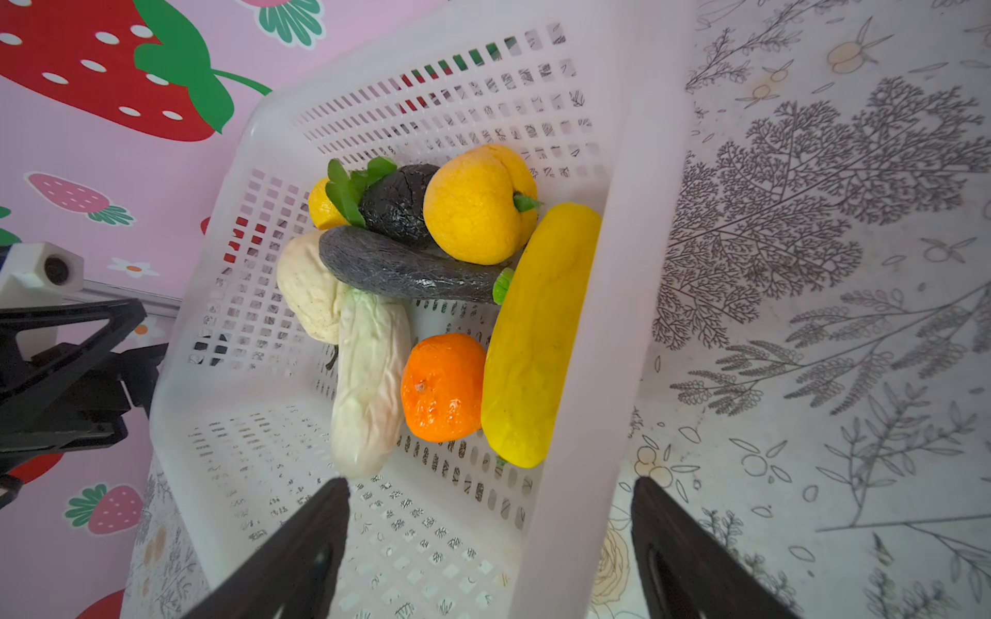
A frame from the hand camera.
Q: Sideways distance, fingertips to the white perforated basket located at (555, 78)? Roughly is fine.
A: Right 3 centimeters
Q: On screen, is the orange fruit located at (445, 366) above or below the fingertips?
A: Above
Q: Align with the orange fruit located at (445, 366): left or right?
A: Left
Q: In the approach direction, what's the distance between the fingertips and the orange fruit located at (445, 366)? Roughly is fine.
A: Around 9 centimeters
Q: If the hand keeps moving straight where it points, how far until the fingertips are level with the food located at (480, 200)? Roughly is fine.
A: Around 11 centimeters
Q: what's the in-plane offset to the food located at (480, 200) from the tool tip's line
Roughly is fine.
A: Left 0 centimeters; up 5 centimeters
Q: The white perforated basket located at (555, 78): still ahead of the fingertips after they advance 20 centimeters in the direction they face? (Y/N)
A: N
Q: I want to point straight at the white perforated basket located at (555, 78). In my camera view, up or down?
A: Up
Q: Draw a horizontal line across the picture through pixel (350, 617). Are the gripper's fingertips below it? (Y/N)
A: N
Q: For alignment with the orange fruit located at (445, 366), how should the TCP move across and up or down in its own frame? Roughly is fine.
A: Left 2 centimeters; down 2 centimeters
